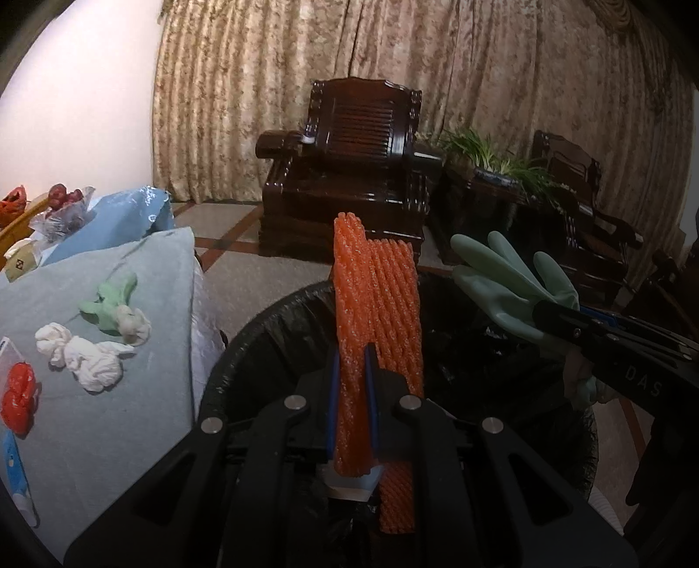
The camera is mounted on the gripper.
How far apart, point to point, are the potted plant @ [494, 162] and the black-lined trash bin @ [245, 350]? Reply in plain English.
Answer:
roughly 1.560 m
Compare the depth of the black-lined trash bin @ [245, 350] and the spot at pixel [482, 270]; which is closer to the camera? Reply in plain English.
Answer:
The spot at pixel [482, 270] is closest.
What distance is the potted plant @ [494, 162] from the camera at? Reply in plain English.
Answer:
Around 1.244 m.
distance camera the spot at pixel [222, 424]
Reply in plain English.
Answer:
The spot at pixel [222, 424] sits about 0.064 m away.
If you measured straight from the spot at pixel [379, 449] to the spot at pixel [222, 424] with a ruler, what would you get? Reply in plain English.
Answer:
approx 0.046 m
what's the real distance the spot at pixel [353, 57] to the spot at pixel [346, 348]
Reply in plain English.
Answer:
Looks like 1.954 m.
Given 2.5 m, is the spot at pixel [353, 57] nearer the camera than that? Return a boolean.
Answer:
True
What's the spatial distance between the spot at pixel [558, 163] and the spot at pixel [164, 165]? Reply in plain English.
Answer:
Around 3.249 m, point to point.
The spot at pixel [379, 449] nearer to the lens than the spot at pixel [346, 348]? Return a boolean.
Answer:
True
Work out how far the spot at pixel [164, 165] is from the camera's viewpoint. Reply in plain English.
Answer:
Approximately 1.805 m.
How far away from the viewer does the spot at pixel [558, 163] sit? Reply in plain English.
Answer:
The depth is 1.378 m.
